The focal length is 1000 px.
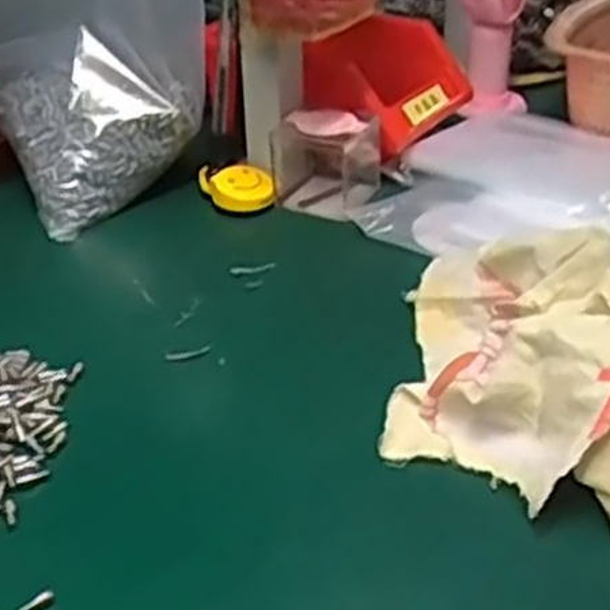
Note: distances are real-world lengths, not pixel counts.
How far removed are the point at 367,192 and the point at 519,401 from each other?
29.0 cm

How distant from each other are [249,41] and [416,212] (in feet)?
0.519

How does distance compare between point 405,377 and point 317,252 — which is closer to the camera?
point 405,377

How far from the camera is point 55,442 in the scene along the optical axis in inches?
18.56

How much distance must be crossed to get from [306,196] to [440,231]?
0.354 ft

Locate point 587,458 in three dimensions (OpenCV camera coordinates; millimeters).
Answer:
(117, 64, 411)

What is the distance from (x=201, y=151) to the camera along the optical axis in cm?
69.7

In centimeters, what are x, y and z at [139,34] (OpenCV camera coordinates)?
(-10.7, -17.6, 65.9)

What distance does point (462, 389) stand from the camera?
1.492 ft

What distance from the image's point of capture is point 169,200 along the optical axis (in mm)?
702

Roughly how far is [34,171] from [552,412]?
39.8 cm

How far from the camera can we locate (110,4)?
65.0 cm

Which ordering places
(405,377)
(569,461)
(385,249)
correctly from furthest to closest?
(385,249), (405,377), (569,461)

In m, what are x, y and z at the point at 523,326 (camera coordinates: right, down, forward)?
(0.098, 0.010, 0.447)

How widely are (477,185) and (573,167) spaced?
0.065 metres

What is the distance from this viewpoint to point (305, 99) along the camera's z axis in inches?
27.31

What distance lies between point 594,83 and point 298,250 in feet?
0.894

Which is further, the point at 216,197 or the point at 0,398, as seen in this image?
the point at 216,197

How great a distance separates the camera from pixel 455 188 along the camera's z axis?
0.683 metres

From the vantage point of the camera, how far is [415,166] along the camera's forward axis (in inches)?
27.70

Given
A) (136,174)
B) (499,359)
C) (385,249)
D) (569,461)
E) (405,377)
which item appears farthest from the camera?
(136,174)

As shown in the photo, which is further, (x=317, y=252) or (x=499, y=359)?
(x=317, y=252)

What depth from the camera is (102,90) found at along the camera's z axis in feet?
2.191
